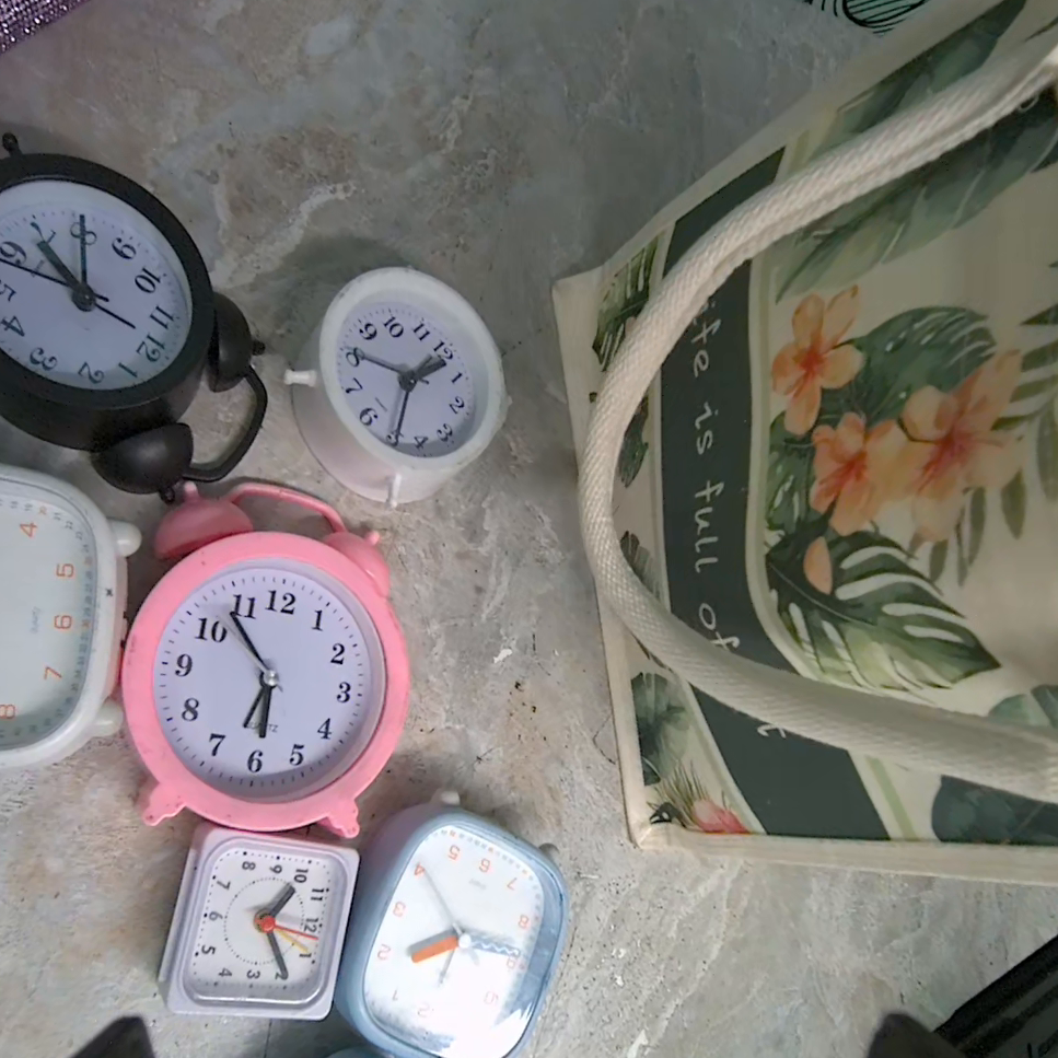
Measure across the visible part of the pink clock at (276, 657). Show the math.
True size ≈ 10.1 cm
Opposite edges: (126, 647), (407, 667)
Size in the image = √((407 - 126)² + (667 - 647)²) = 282 px
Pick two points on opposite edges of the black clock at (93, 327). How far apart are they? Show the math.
True size ≈ 9.2 cm
Opposite edges: (6, 418), (186, 231)
Size in the image = √((186 - 6)² + (418 - 231)²) = 260 px
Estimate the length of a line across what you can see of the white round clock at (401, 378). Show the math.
True size ≈ 9.5 cm
Opposite edges: (311, 450), (479, 317)
Size in the image = √((479 - 311)² + (450 - 317)²) = 214 px
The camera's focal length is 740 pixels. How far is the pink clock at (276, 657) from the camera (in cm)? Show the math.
Depth = focal length × true size / size in the image = 740 × 10.1 / 282 = 26.5 cm
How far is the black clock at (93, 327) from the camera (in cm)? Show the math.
Depth = focal length × true size / size in the image = 740 × 9.2 / 260 = 26.2 cm
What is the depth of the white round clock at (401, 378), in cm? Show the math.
Depth = focal length × true size / size in the image = 740 × 9.5 / 214 = 32.9 cm
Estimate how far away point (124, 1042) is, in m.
0.087
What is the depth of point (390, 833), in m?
0.309
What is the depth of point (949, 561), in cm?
20.0
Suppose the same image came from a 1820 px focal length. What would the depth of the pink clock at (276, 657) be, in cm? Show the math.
Depth = focal length × true size / size in the image = 1820 × 10.1 / 282 = 65.2 cm
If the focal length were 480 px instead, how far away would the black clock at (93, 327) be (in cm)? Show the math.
Depth = focal length × true size / size in the image = 480 × 9.2 / 260 = 17.0 cm
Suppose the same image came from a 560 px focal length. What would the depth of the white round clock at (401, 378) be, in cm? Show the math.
Depth = focal length × true size / size in the image = 560 × 9.5 / 214 = 24.9 cm
